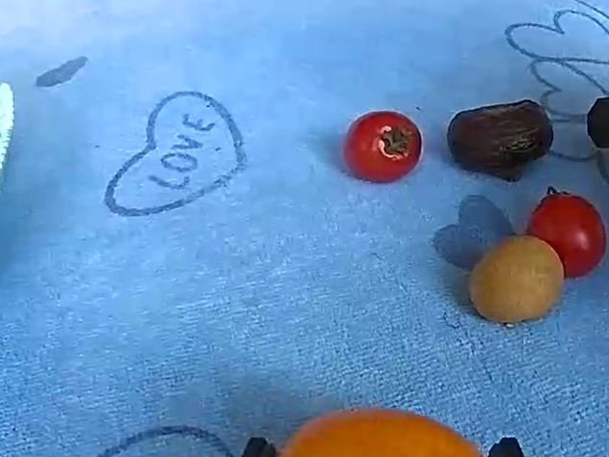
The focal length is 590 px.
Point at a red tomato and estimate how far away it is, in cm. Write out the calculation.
Pixel: (380, 145)
Endpoints: (343, 147), (421, 147)
Apparent span = 421 − 343 = 78 px
Real span ≈ 2.9 cm
Distance from the camera = focal length × real span / apparent span = 590 × 2.9 / 78 = 21.9 cm
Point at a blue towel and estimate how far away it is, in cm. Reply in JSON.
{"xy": [240, 23], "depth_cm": 31.3}
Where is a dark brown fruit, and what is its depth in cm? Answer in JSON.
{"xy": [497, 141], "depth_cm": 21.0}
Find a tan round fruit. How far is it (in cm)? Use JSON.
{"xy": [516, 277], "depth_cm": 16.7}
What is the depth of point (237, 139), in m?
0.240
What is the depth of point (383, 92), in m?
0.264
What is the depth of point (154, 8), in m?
0.333
